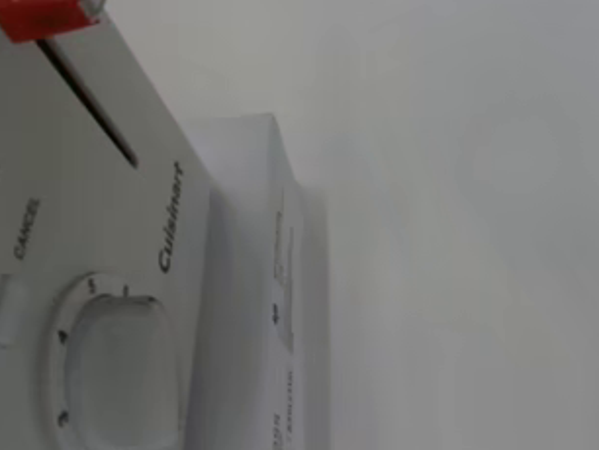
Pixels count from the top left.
Query: Relative to the round dial at (108, 374), how far back does the spot at pixel (437, 294) sit, in cm? Format: JSON
Result: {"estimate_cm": 13.9}
Query: Camera-to-red lever at (49, 12) range, in cm? Format: JSON
Result: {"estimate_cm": 11.5}
Query: If I drew a straight line from the red lever at (49, 12) to the round dial at (108, 374), how long would it be, in cm? Format: JSON
Result: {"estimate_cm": 8.0}
Query: For this image, is the spot at pixel (517, 284) less than 13 cm away from the camera? Format: JSON
Result: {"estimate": false}
Query: How far away from the viewer does the spot at pixel (464, 196) sit, in cm? Format: JSON
Result: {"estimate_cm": 30.4}
Query: What's the camera's distance to the spot at pixel (218, 210), in cm? Format: JSON
Result: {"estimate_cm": 24.9}
Query: When you look at this picture and think about how far things are from the camera, which would you say is nearer, the spot at pixel (333, 411) or the spot at pixel (453, 18)? Format: JSON
Result: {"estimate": "spot at pixel (333, 411)"}
Query: How long would a straight line from the spot at pixel (437, 294) to the spot at pixel (218, 210) be, in cm? Format: JSON
Result: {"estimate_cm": 11.0}
